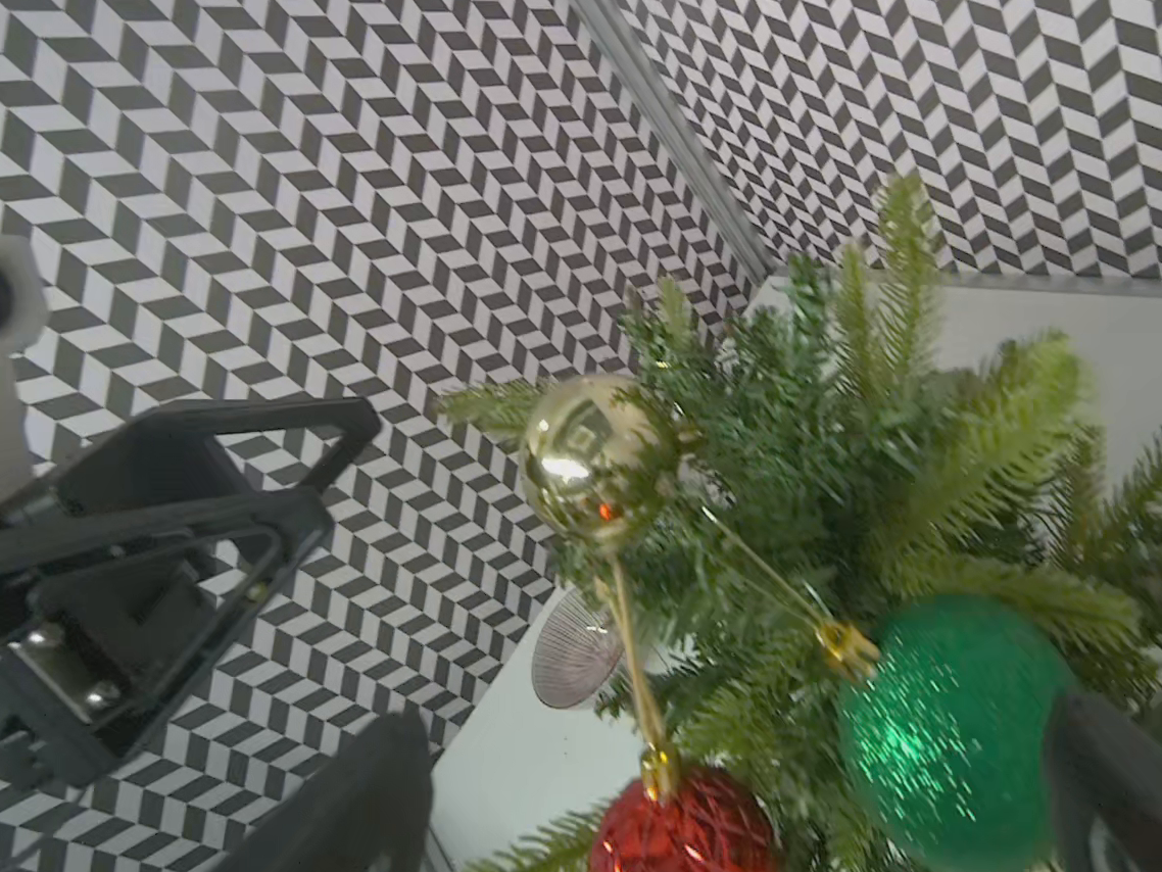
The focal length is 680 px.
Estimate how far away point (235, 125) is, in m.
0.59
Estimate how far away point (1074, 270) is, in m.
0.62
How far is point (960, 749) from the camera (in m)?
0.15
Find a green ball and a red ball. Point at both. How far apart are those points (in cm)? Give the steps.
Green ball: at (943, 723), depth ≈ 15.3 cm
Red ball: at (685, 859), depth ≈ 18.9 cm
Gap in the image plane ≈ 7.8 cm
Depth gap = 18.9 − 15.3 = 3.6 cm
Total distance = √(gap in the image plane² + depth gap²) = √(7.8² + 3.6²) = 8.6 cm
